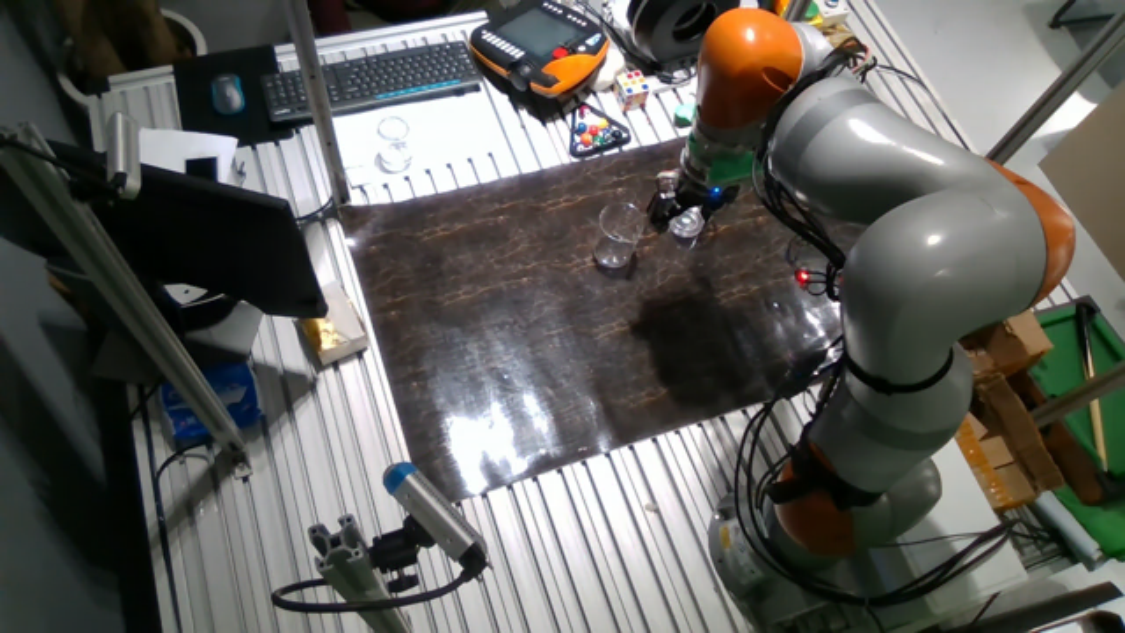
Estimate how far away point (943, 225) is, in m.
0.706
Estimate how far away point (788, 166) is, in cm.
87.6
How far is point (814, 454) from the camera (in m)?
0.937
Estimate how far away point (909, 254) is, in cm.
70.2
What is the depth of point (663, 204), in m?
1.235
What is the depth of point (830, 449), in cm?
91.7
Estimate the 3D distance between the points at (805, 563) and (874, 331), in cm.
38.4
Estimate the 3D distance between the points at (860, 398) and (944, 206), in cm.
23.1
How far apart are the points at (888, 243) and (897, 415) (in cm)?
21.0
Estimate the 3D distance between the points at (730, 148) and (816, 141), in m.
0.255
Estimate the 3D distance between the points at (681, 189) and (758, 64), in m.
0.305
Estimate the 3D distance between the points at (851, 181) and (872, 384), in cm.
20.9
